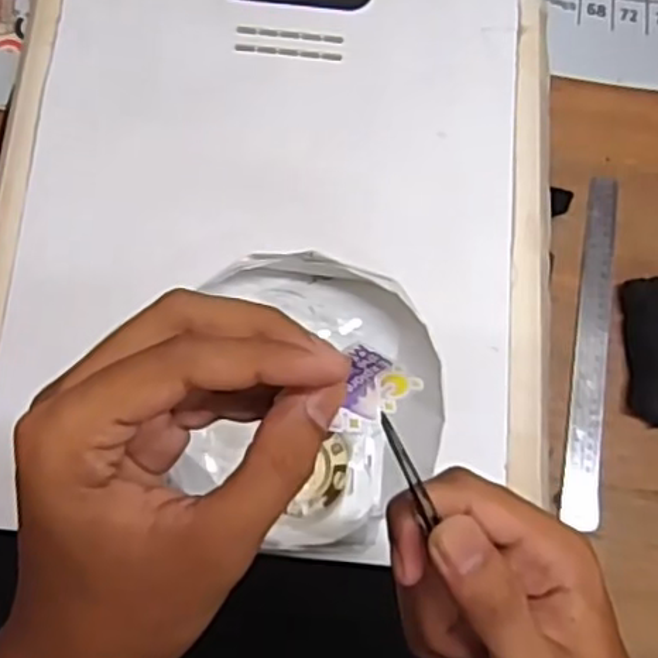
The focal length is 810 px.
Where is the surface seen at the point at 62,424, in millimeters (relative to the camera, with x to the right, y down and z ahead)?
(-75, 27, 227)

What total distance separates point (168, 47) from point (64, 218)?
6.08 inches

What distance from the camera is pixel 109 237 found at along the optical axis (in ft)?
1.84

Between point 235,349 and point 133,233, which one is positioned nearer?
point 235,349

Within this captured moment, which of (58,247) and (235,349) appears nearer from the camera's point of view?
(235,349)

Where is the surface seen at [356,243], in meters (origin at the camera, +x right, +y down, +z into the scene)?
(0.019, -0.062, 0.583)

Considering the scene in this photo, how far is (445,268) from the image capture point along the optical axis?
584 mm

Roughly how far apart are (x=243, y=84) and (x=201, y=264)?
0.477 ft

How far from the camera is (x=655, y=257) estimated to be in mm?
795

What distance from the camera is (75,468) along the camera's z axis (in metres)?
0.23

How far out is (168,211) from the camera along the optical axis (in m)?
0.57

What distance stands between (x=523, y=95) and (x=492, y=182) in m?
0.08

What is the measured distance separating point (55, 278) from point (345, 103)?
0.25 meters

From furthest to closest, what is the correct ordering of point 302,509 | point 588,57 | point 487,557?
point 588,57 > point 302,509 > point 487,557

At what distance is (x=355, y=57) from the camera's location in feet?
2.00

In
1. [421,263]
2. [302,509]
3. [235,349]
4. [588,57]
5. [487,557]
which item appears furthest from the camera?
[588,57]

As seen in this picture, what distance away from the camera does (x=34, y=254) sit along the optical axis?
0.56 m

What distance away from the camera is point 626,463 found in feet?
2.44

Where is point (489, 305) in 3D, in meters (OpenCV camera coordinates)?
(0.112, -0.017, 0.580)

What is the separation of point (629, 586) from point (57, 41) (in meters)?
0.64

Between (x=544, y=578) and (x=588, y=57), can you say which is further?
(x=588, y=57)

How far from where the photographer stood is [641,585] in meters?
0.72

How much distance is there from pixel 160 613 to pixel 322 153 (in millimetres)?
412
